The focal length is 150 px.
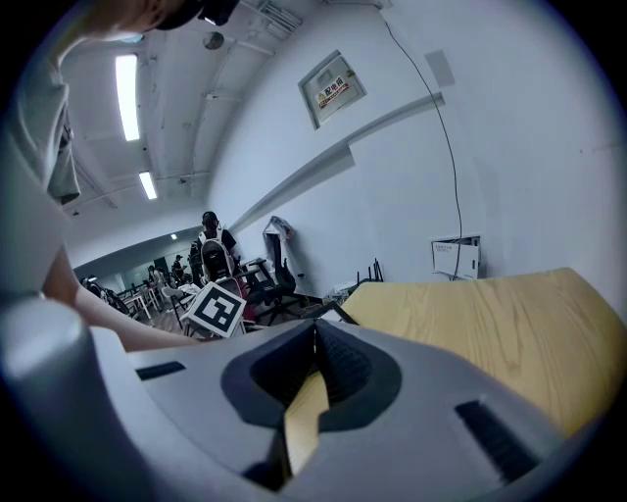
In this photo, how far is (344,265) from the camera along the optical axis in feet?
4.30

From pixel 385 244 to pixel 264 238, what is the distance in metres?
1.10

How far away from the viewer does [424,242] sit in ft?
2.50

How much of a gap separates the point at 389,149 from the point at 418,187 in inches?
11.15

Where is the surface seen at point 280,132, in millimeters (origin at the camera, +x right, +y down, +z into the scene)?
(-324, -1088, 1184)

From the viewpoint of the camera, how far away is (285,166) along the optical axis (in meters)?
1.26

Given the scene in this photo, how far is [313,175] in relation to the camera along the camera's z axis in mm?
1264

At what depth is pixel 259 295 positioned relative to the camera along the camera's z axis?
4.874ft

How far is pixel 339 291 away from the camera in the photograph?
1.13 m

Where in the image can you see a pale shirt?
(34, 136)

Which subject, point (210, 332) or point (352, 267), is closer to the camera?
point (210, 332)

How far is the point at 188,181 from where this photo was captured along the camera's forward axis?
2902mm

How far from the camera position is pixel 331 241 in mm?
1337

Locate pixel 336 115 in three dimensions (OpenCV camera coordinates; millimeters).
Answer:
(147, -897, 803)

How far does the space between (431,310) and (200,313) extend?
0.40 metres

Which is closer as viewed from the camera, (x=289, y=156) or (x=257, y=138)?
(x=289, y=156)

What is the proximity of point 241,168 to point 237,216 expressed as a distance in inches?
32.40
